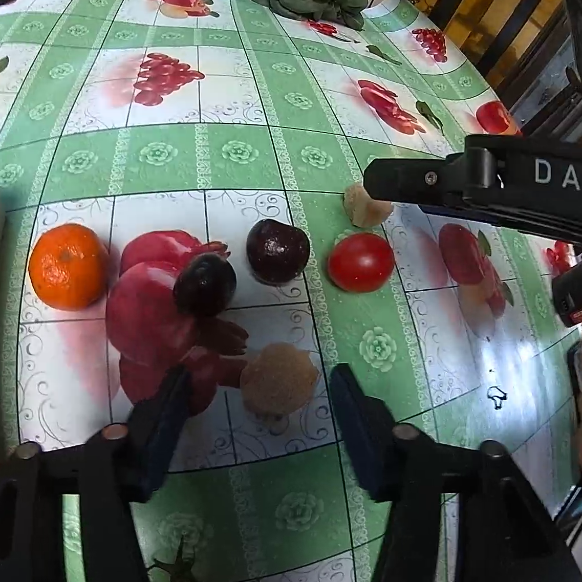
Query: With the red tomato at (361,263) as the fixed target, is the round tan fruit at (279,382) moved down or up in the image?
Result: up
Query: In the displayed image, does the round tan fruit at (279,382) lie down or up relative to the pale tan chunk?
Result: down
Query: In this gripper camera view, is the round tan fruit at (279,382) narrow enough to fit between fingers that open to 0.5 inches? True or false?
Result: false
